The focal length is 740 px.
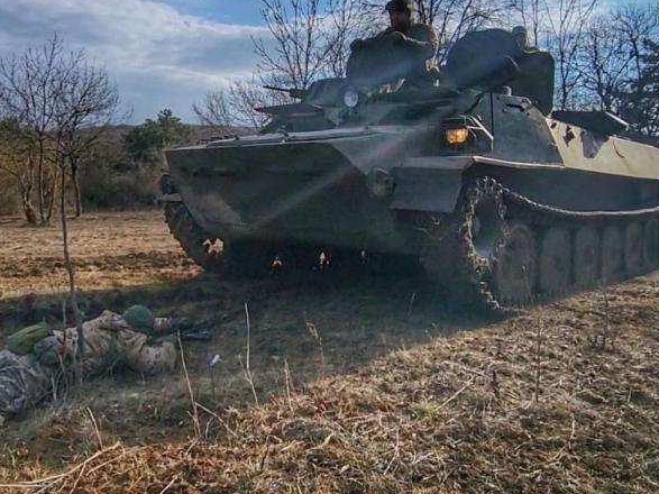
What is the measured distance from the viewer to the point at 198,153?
5909mm

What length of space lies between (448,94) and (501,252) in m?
1.36

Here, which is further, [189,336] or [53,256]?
[53,256]

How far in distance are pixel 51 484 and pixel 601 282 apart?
6445mm

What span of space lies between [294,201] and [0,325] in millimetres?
2440

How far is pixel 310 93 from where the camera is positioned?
736 cm

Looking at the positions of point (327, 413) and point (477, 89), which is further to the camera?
point (477, 89)

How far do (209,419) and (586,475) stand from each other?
5.30 ft

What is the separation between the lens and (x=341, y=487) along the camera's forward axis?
277cm

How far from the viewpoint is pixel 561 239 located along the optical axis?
7011 millimetres

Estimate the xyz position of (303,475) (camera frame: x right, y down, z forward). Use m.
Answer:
(-0.10, 0.87, 2.83)

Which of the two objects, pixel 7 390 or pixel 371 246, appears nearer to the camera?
pixel 7 390

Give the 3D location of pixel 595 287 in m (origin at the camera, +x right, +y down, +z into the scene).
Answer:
(2.64, 0.40, 7.67)

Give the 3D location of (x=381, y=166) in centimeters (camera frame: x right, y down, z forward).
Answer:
(36, -56, 518)

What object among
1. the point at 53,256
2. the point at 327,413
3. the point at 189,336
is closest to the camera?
the point at 327,413

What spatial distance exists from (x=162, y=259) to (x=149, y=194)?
16274 millimetres

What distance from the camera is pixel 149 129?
29.0m

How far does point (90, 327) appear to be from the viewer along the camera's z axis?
4.27 m

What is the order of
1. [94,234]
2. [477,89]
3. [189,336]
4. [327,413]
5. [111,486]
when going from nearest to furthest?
[111,486], [327,413], [189,336], [477,89], [94,234]

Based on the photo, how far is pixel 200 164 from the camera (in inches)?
236

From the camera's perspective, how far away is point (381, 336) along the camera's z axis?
16.9 feet

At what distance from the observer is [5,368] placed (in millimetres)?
3765

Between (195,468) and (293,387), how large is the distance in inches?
45.1
